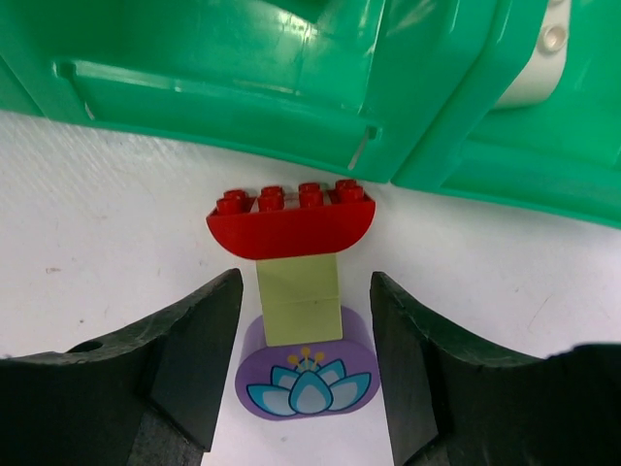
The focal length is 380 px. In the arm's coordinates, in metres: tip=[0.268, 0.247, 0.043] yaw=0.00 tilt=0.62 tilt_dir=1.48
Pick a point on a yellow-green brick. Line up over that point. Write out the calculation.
Yellow-green brick: at (299, 303)
Where the gripper would land: (304, 277)
Offset right in the picture ~ -0.002 m
Offset up in the picture ~ -0.011 m
Picture right, in the arm's axes = (cos(yaw), sin(yaw)) = (cos(0.00), sin(0.00)) = (1.000, 0.000)
Picture up, in the arm's axes = (-sin(yaw), cos(yaw)) = (0.000, 1.000)
Move = offset right * picture right + offset up * picture up = -0.002 * (1.000, 0.000) + (-0.011) * (0.000, 1.000) = (-0.002, -0.011) m
Target = tip + move = (0.268, 0.247) + (-0.002, -0.011) = (0.266, 0.236) m
Length of the move = sqrt((-0.002)**2 + (-0.011)**2) = 0.011 m
Lined up before the move (within 0.02 m)? 0.011 < 0.02, so yes
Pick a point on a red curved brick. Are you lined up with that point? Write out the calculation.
Red curved brick: at (291, 218)
Where the gripper would land: (304, 277)
Offset right in the picture ~ -0.004 m
Offset up in the picture ~ 0.025 m
Picture right, in the arm's axes = (cos(yaw), sin(yaw)) = (cos(0.00), sin(0.00)) = (1.000, 0.000)
Picture up, in the arm's axes = (-sin(yaw), cos(yaw)) = (0.000, 1.000)
Move = offset right * picture right + offset up * picture up = -0.004 * (1.000, 0.000) + 0.025 * (0.000, 1.000) = (-0.004, 0.025) m
Target = tip + move = (0.268, 0.247) + (-0.004, 0.025) = (0.264, 0.272) m
Length of the move = sqrt((-0.004)**2 + 0.025**2) = 0.025 m
Lined up (within 0.02 m)? 0.025 >= 0.02, so no
